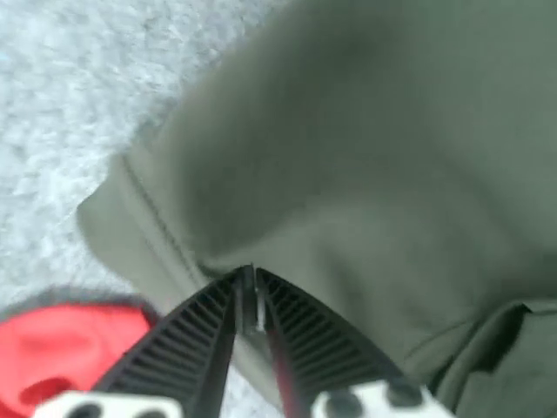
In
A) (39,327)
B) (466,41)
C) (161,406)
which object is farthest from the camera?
(39,327)

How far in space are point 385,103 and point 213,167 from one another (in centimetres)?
6.5

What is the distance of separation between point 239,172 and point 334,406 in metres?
0.09

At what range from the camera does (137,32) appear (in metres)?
0.14

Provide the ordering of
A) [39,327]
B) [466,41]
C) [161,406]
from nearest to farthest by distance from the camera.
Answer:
[161,406] < [466,41] < [39,327]

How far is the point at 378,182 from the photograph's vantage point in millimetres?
141

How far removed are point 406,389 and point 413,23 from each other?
0.12 m

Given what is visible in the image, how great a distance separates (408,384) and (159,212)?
103 millimetres

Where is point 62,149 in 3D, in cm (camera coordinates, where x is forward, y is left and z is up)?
(15.5, 8.4, 2.4)

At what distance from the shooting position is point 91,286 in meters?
0.17

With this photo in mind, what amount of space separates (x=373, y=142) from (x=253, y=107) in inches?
1.74

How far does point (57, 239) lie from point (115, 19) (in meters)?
0.09

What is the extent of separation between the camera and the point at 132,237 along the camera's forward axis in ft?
0.49

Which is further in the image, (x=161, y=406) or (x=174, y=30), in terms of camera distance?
(x=174, y=30)

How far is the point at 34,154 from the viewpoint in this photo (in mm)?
157

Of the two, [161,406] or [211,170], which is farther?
[211,170]

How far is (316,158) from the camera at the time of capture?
141mm

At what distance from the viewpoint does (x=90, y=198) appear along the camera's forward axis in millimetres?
157

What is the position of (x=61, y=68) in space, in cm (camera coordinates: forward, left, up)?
(14.9, 8.1, 5.3)

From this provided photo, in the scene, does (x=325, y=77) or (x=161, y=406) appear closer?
(x=161, y=406)

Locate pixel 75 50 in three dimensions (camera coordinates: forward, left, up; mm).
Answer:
(147, 75, 59)

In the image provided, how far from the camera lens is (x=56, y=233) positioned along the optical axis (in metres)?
0.16

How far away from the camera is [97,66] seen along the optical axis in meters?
0.15
